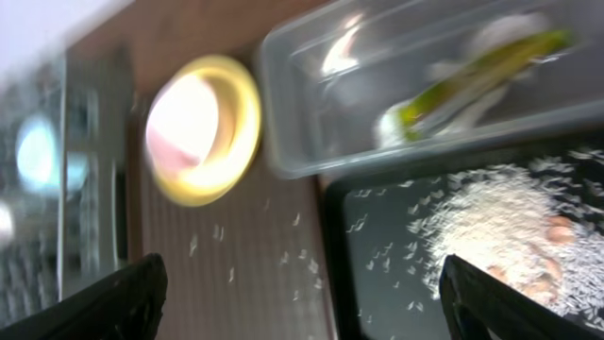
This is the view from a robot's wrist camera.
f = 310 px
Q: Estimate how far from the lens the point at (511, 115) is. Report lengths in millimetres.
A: 269 mm
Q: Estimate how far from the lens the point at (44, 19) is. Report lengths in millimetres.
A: 569 mm
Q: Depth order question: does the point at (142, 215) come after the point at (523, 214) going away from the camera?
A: yes
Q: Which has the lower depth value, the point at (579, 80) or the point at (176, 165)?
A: the point at (579, 80)
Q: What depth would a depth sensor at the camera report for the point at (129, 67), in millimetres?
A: 521 mm
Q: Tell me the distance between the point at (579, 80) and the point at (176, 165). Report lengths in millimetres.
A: 440 mm
